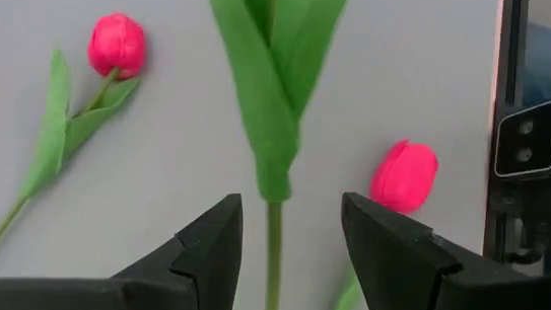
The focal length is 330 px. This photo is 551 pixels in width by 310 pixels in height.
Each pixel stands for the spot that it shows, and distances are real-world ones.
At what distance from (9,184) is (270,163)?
0.684 ft

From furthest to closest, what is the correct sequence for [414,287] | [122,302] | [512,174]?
[512,174] → [414,287] → [122,302]

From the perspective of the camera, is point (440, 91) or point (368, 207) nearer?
point (368, 207)

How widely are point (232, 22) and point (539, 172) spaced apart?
19.9 cm

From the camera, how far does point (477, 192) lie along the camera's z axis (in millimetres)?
227

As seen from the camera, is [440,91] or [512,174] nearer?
[512,174]

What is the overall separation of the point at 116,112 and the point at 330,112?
15.0 centimetres

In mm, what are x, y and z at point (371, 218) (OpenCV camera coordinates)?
(24, 16, 83)

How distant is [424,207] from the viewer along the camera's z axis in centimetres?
22.3

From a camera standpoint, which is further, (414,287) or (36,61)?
(36,61)

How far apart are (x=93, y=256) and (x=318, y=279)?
142mm

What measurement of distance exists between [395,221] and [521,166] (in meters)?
0.169

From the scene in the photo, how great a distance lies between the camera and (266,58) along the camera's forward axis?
7.5cm

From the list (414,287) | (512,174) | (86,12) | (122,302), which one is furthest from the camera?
(86,12)

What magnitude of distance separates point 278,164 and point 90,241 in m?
0.169

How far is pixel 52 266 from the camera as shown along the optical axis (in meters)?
0.198

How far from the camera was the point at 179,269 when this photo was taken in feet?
0.195

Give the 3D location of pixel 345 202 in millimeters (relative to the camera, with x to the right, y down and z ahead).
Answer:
(22, 15, 103)

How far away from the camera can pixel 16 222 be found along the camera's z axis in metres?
0.202

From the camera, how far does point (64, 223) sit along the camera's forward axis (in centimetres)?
20.4

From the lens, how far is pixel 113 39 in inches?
8.06

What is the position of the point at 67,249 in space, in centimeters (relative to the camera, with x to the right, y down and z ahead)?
(-13.2, 6.0, 20.1)

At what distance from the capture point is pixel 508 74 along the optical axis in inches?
9.85
